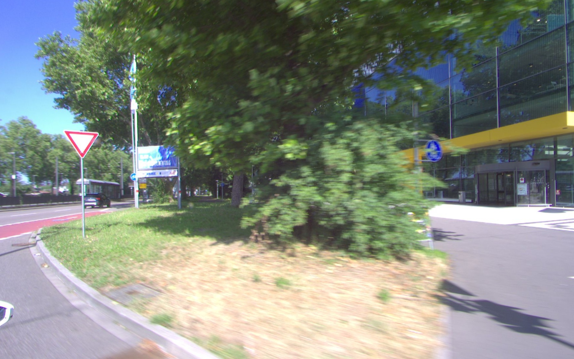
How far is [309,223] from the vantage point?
7.40 meters

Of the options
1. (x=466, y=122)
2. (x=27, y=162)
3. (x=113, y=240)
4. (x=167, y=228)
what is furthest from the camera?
(x=27, y=162)

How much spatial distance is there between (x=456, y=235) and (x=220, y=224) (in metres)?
8.99

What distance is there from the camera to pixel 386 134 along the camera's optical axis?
5852 millimetres

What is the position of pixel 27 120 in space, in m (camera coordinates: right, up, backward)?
(-59.13, 12.96, -69.89)

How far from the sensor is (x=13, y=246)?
28.0 feet

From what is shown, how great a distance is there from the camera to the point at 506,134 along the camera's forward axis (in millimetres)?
19918

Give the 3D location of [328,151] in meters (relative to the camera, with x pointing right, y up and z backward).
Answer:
(0.69, 0.46, -5.16)

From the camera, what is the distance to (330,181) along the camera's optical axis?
18.1ft

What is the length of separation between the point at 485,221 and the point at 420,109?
35.0 feet

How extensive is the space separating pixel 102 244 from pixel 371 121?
7.10 m

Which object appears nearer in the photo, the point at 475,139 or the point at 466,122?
the point at 475,139

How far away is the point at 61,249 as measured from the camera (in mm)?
7410

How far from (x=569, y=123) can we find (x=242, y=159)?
61.0 feet

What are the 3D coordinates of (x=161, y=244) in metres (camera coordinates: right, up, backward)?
(-2.99, -1.50, -7.25)

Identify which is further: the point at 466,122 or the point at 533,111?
the point at 466,122

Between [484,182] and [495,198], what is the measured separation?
5.82ft

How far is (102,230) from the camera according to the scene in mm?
9967

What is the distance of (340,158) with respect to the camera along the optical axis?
211 inches

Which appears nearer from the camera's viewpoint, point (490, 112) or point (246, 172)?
point (246, 172)

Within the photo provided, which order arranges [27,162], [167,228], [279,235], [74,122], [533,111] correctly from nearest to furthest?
[279,235]
[167,228]
[74,122]
[533,111]
[27,162]

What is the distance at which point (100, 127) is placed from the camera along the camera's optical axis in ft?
97.4

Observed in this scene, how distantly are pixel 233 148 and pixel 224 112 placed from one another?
2.91 ft
